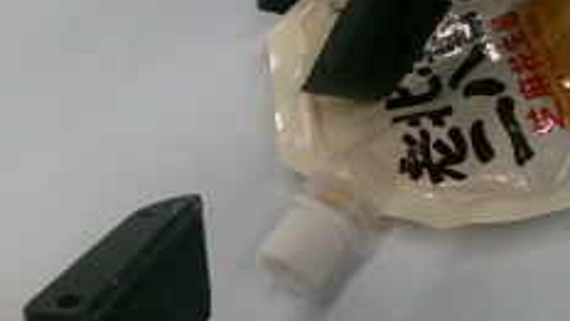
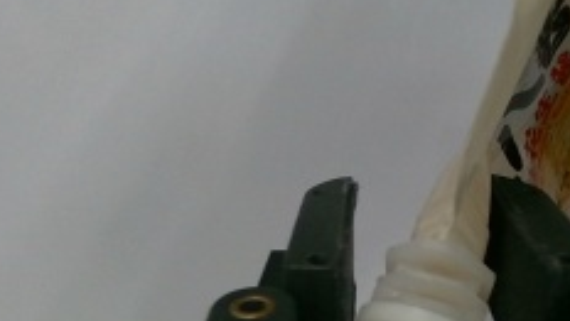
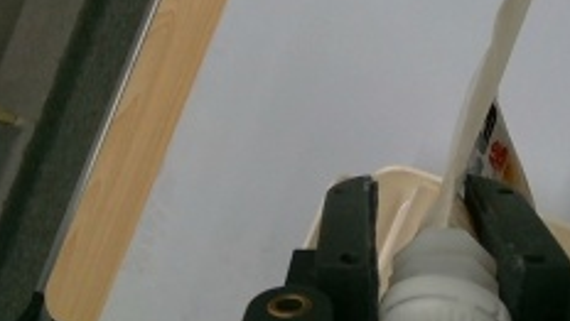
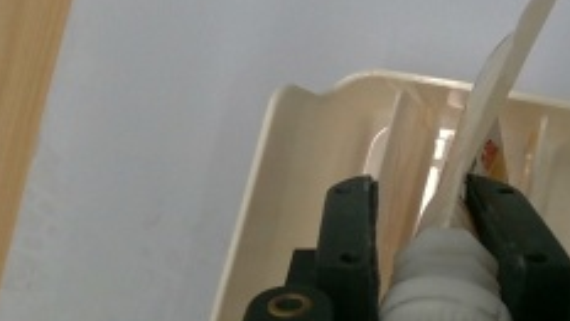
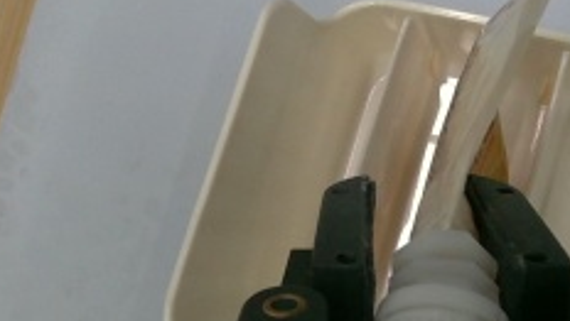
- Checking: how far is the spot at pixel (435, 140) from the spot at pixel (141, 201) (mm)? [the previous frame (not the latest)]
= 169
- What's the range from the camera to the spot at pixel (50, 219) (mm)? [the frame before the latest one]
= 337
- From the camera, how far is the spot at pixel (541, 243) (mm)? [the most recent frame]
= 78
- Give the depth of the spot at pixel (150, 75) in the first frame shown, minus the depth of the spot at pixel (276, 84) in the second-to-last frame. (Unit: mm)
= -104
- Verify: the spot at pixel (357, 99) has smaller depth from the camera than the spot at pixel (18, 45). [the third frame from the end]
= yes
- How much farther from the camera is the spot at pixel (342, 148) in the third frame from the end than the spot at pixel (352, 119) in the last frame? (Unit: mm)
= 147
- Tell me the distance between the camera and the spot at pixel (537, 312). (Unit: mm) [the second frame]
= 70
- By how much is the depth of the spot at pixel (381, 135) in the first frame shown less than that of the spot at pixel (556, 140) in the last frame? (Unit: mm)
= 61
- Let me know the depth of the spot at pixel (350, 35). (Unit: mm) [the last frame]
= 212
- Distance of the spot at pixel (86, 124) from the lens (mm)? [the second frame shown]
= 276
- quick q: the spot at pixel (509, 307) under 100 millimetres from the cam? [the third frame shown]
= yes
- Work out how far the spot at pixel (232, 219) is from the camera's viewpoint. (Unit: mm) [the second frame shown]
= 235
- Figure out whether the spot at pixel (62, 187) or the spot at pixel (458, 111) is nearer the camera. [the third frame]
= spot at pixel (458, 111)
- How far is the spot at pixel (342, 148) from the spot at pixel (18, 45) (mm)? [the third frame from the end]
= 1416
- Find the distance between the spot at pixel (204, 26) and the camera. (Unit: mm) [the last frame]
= 287
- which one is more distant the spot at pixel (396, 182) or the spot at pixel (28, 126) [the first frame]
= spot at pixel (28, 126)
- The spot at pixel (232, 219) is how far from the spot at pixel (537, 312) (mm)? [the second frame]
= 175
